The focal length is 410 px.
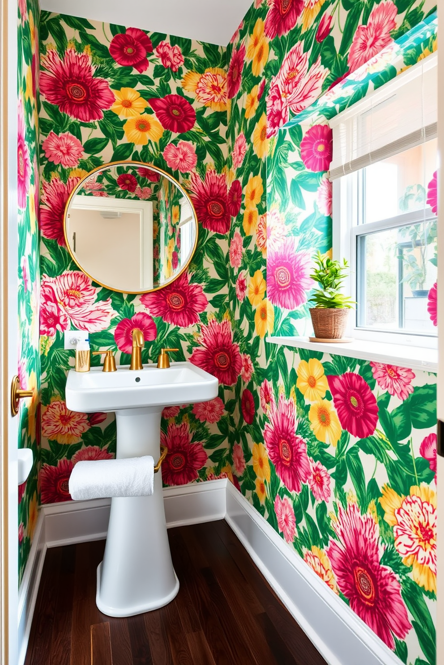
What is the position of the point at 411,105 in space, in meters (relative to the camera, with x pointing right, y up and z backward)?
(0.58, 0.70, -1.25)

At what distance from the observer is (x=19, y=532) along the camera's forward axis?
1.37 m

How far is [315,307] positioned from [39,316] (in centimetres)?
127

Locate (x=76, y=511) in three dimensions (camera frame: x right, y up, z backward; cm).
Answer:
(-71, -87, -198)

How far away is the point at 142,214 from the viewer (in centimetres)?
201

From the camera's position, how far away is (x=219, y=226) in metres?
2.19

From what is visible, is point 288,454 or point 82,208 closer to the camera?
point 288,454

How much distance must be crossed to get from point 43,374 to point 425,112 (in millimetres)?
1826

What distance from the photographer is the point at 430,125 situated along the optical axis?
1.17 meters

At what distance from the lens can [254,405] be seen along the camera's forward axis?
1.91 meters

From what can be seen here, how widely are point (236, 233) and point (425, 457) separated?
1454 mm

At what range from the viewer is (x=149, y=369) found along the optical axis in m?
1.96

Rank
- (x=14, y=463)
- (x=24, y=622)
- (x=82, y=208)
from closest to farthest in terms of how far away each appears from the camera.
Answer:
(x=14, y=463) → (x=24, y=622) → (x=82, y=208)

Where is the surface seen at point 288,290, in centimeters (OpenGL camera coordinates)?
(27, 17, -166)

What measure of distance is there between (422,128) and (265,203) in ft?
2.10

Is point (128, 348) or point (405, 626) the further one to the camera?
point (128, 348)

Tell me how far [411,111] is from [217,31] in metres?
1.30

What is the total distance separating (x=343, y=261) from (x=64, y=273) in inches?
50.4

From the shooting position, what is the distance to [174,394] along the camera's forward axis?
150 centimetres

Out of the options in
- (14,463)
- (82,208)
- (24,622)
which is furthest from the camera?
(82,208)

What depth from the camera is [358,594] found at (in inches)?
46.9

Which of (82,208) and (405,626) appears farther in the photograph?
(82,208)

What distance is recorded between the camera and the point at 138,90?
2.03 meters
